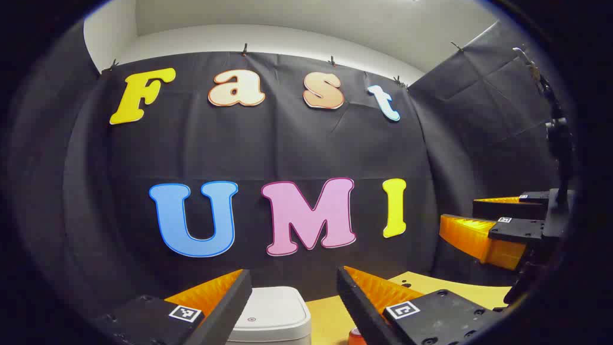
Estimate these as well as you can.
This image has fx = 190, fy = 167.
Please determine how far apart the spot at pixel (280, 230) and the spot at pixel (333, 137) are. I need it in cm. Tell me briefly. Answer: 46.5 cm or so.
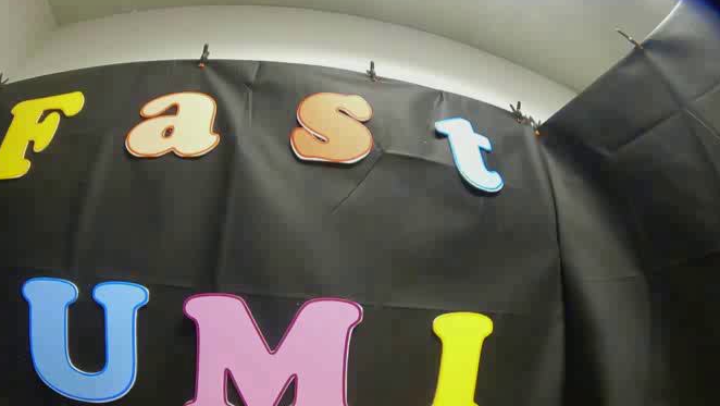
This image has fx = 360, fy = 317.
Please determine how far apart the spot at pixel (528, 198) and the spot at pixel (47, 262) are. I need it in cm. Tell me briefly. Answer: 128.3 cm or so.
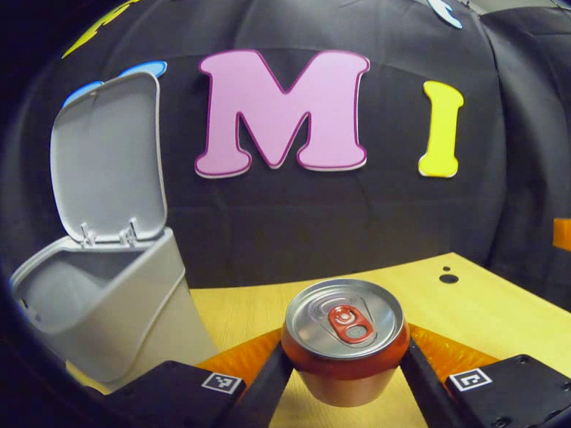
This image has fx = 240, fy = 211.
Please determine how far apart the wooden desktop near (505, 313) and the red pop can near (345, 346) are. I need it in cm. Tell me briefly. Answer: 51.6 cm or so.
